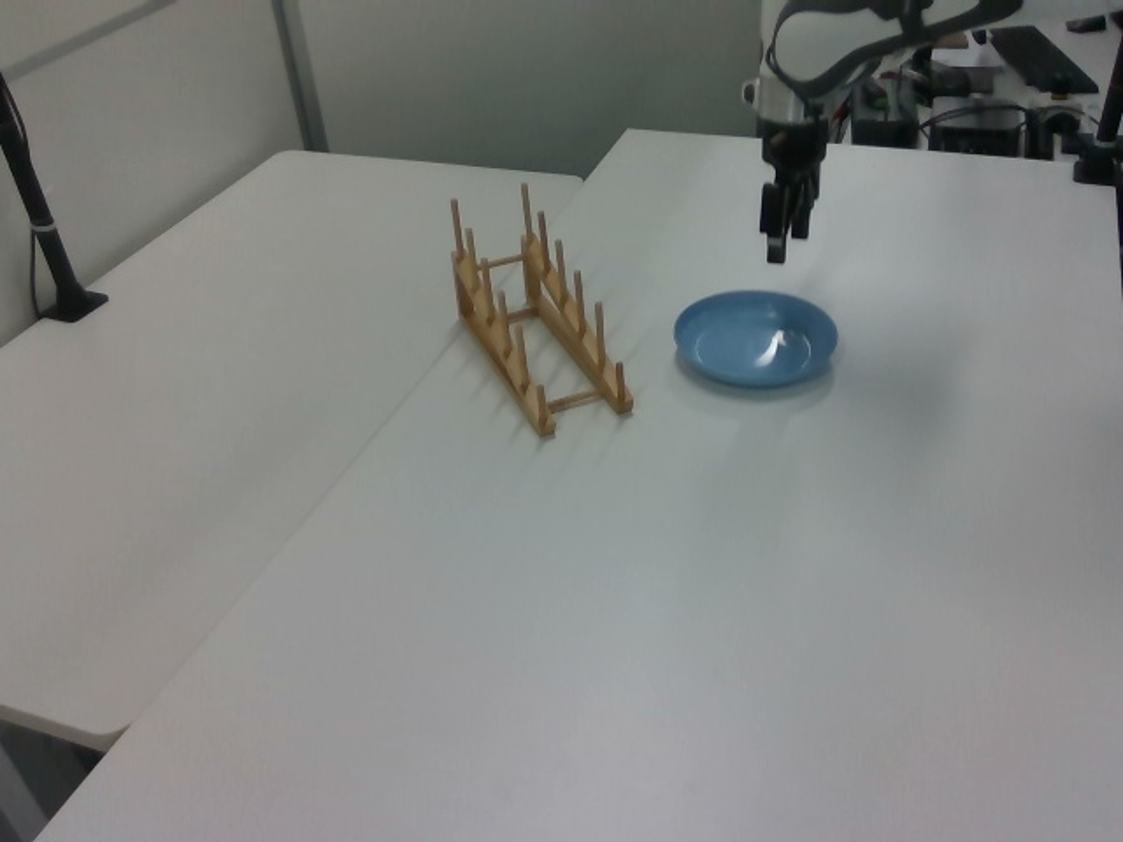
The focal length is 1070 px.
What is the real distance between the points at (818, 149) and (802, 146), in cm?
2.3
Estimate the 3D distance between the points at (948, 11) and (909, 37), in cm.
4.2
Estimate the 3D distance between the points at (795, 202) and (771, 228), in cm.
4.7
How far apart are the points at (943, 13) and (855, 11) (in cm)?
8.6
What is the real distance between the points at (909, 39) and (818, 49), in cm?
9.0
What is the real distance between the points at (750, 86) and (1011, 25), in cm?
36.2
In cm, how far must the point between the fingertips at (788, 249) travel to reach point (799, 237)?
4.2
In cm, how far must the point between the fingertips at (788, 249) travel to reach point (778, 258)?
5.7
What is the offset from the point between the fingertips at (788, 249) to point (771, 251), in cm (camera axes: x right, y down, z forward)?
-3.1, 1.0, -4.8
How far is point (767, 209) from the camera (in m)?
1.253
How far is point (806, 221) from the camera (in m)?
1.357
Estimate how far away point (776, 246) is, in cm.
128.6
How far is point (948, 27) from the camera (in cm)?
98.5
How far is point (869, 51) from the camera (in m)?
1.038
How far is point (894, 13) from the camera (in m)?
1.008
